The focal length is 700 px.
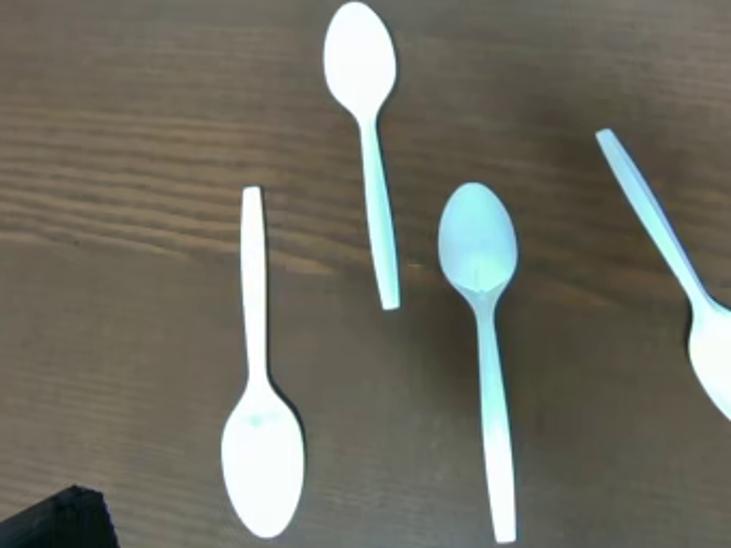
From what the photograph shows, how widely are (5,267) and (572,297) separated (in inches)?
11.45

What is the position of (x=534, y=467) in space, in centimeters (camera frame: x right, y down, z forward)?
(7.4, 8.4, 29.7)

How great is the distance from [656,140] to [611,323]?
0.324 ft

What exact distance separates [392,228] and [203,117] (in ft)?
0.418

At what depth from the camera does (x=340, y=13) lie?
1.274 feet

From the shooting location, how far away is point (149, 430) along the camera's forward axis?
33.6 cm

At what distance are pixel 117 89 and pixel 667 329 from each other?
12.67 inches

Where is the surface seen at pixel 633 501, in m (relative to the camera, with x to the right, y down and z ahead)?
(0.113, 0.097, 0.285)

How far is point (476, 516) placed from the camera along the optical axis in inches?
11.63

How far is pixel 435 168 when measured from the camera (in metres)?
0.354

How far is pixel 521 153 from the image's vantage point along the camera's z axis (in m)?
0.348

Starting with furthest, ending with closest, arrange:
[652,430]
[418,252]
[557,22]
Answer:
[557,22]
[418,252]
[652,430]

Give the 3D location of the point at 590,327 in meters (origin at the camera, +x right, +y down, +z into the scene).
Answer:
(0.103, 0.025, 0.313)

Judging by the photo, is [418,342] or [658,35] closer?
[418,342]

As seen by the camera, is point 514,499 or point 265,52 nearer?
point 514,499

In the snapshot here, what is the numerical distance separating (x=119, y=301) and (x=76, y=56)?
0.519 ft

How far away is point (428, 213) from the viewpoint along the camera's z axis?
0.347m

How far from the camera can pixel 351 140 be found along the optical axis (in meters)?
0.369

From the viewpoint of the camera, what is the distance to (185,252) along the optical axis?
0.365m

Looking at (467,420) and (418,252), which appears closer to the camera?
(467,420)

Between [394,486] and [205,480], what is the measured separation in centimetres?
8.7

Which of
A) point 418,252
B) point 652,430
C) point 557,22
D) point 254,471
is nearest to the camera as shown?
point 652,430

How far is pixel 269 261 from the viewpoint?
354 mm
